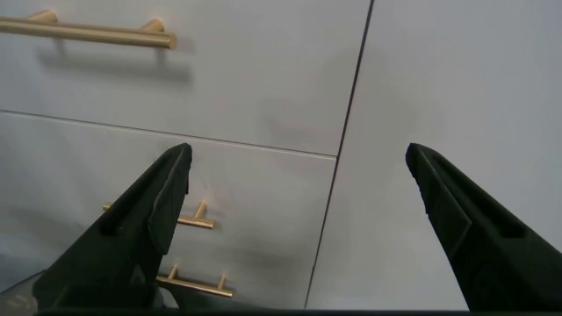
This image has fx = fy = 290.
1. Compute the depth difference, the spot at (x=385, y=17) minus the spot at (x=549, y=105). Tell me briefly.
Depth difference is -2.7 centimeters.
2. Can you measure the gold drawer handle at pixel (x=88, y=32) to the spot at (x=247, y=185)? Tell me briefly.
approx 19.1 centimeters
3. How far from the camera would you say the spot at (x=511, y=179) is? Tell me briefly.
Around 25.9 centimeters.
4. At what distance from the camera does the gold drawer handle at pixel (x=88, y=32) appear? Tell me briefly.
17.7 centimeters or so.
